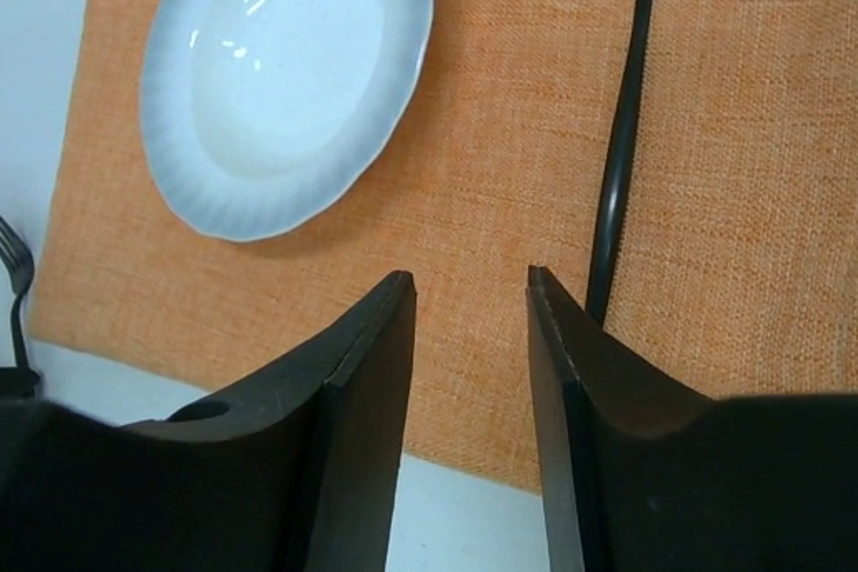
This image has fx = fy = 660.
The cloth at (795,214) sits 10.7 cm from the gripper's fingertips.
Straight-line range from the fingertips to the fork: 43.7 cm.
